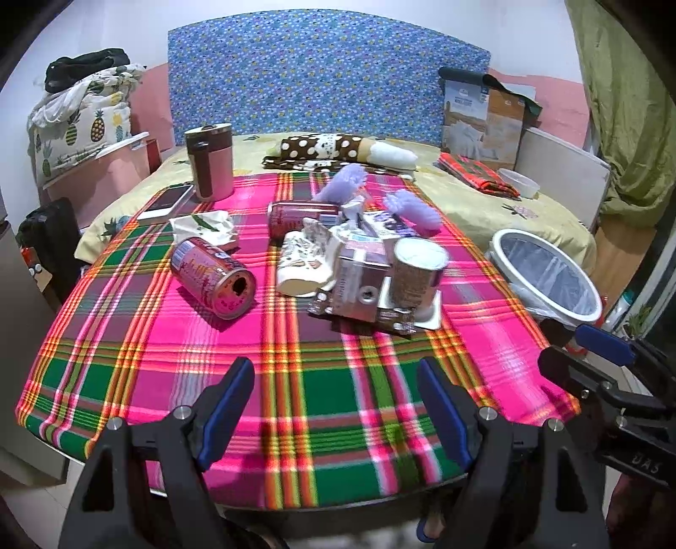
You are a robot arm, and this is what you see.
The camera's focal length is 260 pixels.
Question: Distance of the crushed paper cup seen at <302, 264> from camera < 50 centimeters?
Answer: Yes

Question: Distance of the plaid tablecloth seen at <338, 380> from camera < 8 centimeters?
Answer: No

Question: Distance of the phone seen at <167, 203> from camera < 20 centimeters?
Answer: No

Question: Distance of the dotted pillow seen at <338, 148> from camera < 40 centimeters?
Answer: No

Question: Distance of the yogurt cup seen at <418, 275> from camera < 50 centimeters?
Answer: Yes

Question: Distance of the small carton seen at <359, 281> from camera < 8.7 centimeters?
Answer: No

